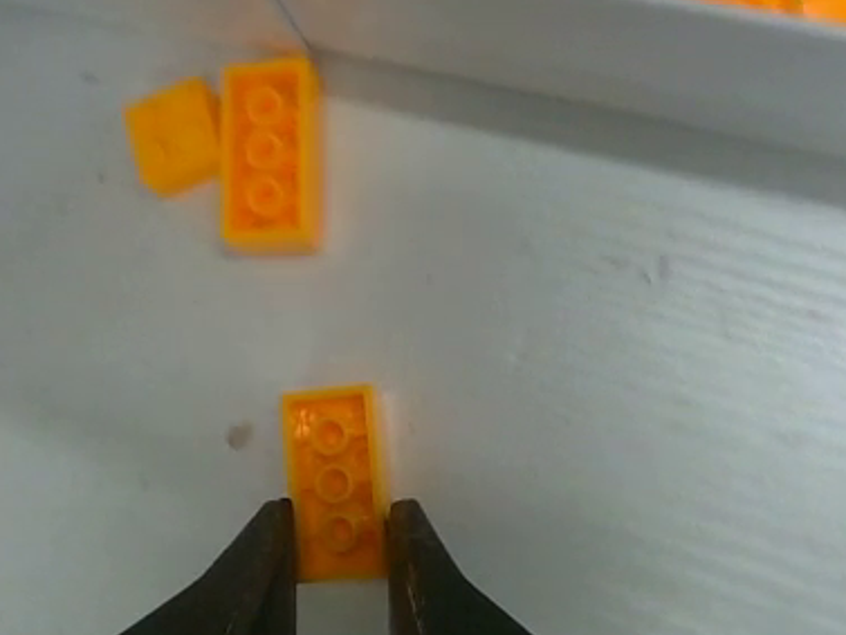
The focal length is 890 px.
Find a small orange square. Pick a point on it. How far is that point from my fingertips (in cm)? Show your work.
Where the fingertips would meet: pixel (345, 520), depth ~ 14.9 cm
Small orange square: pixel (171, 124), depth ~ 15.6 cm
Forward = object depth - fingertip depth = 15.6 - 14.9 = 0.7 cm
Right of the fingertips ~ -3.1 cm
Down from the fingertips ~ -6.9 cm
Distance = sqrt(forward**2 + right**2 + down**2) = sqrt(0.7**2 + (-3.1)**2 + (-6.9)**2) = 7.6 cm
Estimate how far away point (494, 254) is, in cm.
15.0
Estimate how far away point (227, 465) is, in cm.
15.8
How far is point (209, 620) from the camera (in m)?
0.093
